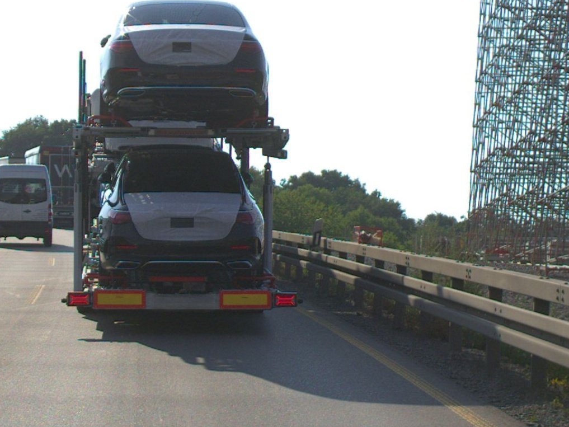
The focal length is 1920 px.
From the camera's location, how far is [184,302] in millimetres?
20657

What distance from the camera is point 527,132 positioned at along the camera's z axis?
72.4 meters

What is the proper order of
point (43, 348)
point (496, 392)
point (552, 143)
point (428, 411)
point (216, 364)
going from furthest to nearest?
point (552, 143)
point (43, 348)
point (216, 364)
point (496, 392)
point (428, 411)

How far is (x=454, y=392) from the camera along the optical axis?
599 inches

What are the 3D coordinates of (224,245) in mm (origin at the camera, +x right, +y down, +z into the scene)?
(-639, 337, 20457)

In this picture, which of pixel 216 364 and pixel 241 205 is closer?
pixel 216 364

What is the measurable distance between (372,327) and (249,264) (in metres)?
2.38

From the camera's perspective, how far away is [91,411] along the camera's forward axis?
535 inches

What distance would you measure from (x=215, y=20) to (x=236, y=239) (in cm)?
233

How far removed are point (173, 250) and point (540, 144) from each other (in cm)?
4809

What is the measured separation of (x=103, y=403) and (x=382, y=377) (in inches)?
124

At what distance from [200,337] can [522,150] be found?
2073 inches

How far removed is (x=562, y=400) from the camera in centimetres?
1445

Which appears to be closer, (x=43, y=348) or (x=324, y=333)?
(x=43, y=348)

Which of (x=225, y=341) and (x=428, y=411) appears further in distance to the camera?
(x=225, y=341)

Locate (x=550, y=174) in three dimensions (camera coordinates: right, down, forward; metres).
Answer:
(8.79, -1.29, 63.85)

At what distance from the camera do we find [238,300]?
20332 mm

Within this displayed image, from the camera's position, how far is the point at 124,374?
16.4 m

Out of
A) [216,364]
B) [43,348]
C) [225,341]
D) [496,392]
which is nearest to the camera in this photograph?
[496,392]

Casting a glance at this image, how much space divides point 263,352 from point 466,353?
2.02m

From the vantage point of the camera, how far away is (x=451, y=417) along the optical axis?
1346 cm

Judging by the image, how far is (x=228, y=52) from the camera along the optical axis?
67.0 ft

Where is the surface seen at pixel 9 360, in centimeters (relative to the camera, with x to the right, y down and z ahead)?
(-253, 135, 1755)
